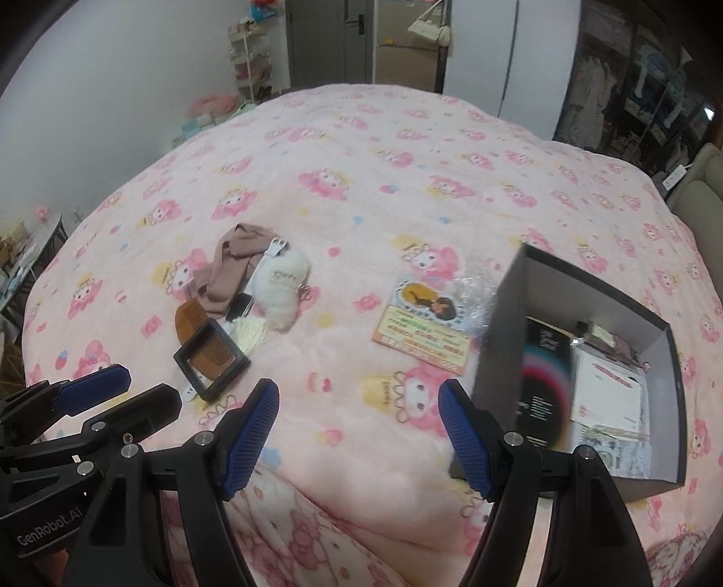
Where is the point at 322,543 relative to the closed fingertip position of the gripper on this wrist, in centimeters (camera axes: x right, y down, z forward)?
(-2.5, 12.3, 1.0)

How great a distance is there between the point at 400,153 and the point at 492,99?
1372 millimetres

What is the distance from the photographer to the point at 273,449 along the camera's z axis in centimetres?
23.0

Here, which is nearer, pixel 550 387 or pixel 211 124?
pixel 550 387

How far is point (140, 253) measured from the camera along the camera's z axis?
34.8 cm

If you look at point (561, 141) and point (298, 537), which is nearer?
point (298, 537)

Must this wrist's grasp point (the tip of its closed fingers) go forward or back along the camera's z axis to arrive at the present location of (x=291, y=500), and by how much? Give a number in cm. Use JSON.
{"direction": "forward", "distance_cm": 3.6}

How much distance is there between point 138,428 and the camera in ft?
0.26

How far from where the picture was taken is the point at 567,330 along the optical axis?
30.9 centimetres

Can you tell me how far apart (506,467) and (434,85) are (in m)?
2.04

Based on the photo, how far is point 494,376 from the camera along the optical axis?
0.751 feet

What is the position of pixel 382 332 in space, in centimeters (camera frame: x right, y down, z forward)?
(2.6, 2.5, 30.5)

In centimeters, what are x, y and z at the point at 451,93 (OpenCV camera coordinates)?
(59.8, -138.5, 131.6)

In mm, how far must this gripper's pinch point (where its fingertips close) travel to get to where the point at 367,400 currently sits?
144

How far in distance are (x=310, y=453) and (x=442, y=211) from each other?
15.92 inches

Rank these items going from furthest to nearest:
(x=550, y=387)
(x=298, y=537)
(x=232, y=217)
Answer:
(x=232, y=217)
(x=550, y=387)
(x=298, y=537)

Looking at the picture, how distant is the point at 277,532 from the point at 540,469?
16.3 cm

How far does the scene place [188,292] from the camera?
1.059 feet

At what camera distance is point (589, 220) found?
47.3 cm

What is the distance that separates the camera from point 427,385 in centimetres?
27.3

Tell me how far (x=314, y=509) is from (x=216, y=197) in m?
0.49

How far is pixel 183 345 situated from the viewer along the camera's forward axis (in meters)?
0.27

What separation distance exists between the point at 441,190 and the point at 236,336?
424 millimetres

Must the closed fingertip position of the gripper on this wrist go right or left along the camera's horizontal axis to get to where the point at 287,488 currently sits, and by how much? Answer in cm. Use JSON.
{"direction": "left", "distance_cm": 5.5}

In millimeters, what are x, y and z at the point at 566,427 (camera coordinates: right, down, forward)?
(214, 121, 208)

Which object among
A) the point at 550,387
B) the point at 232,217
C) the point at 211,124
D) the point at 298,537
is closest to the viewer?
the point at 298,537

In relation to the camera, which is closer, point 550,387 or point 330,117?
point 550,387
